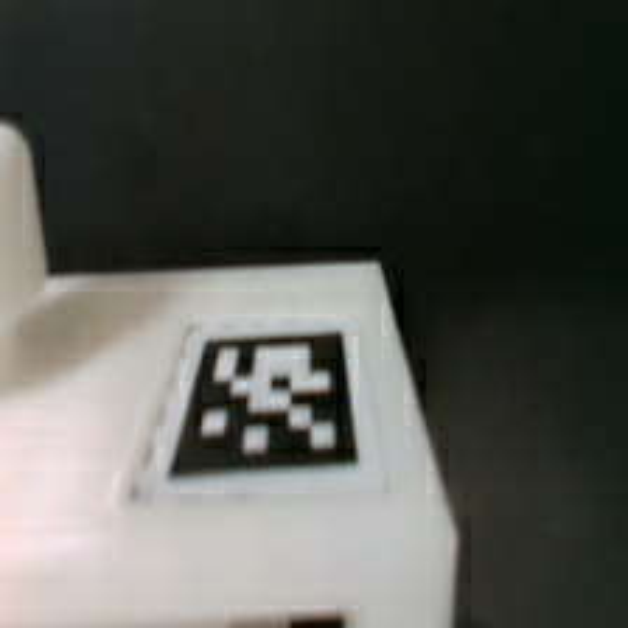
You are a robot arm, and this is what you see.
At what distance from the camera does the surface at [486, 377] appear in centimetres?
9.2 centimetres

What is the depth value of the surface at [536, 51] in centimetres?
8.1 centimetres

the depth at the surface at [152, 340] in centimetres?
7.6 centimetres

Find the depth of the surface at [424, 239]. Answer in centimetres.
8.7 centimetres

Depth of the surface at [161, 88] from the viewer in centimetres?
8.3 centimetres

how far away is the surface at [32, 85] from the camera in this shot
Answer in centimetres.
8.4 centimetres

